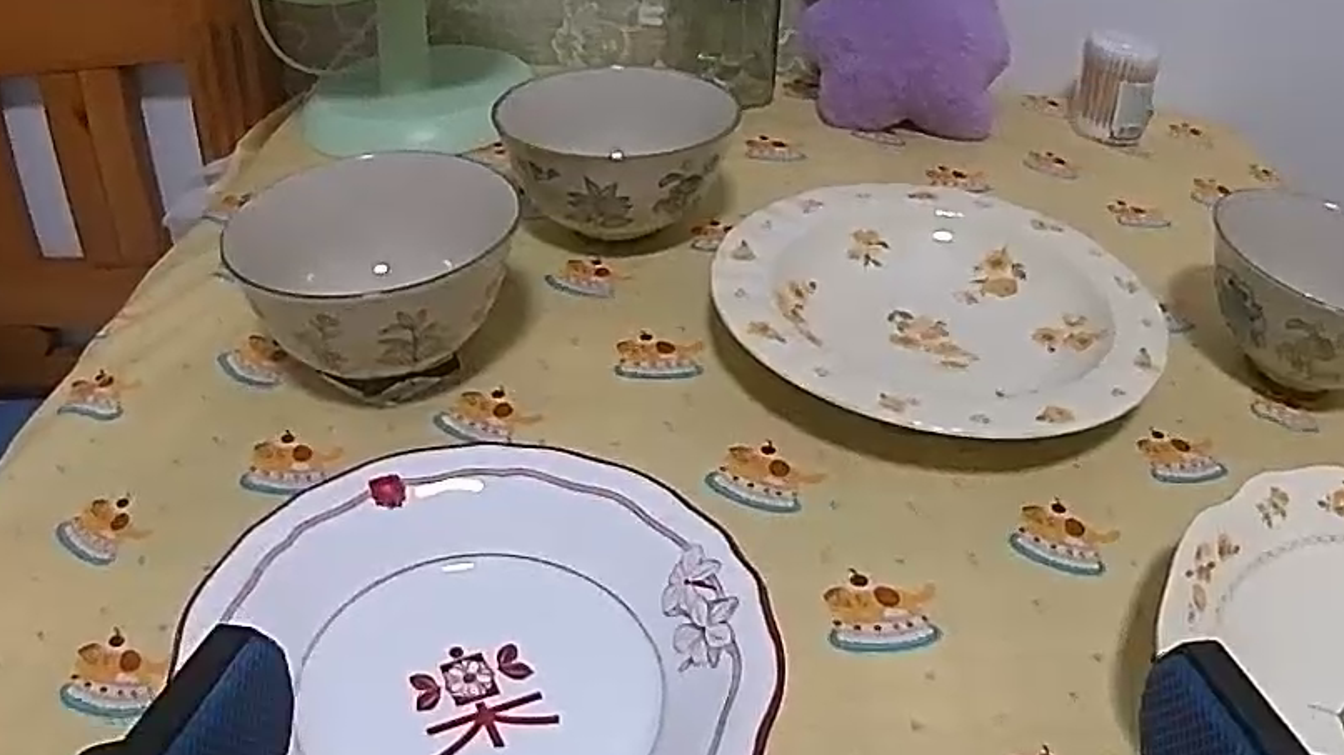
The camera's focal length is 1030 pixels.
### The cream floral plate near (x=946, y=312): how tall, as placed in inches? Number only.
1.3

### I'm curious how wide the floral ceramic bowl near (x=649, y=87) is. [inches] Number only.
3.9

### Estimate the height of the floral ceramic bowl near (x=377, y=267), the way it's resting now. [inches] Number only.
2.7

